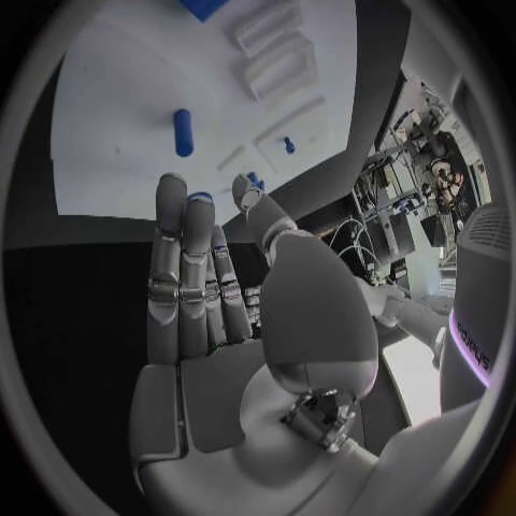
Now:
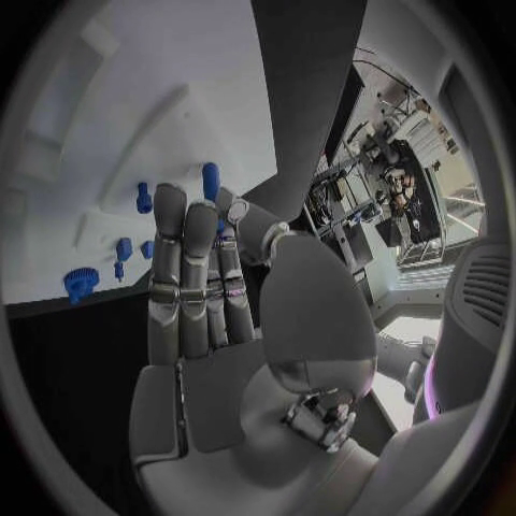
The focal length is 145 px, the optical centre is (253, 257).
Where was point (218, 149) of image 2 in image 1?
[323, 130]
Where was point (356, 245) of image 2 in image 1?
[399, 234]
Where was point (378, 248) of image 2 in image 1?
[422, 243]
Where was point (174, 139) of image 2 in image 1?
[310, 119]
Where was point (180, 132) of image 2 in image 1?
[313, 117]
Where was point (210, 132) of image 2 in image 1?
[324, 120]
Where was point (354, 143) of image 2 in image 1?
[400, 130]
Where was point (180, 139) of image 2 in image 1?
[312, 120]
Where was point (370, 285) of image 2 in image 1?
[410, 280]
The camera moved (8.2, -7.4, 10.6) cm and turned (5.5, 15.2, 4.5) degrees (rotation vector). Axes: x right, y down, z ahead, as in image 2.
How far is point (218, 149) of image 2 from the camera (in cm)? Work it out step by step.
In image 1: (323, 130)
Lens distortion: too large to triangulate
Depth by eye: about 12.1 cm
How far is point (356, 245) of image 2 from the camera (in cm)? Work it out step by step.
In image 1: (399, 234)
Lens distortion: too large to triangulate
Depth by eye: about 113.0 cm
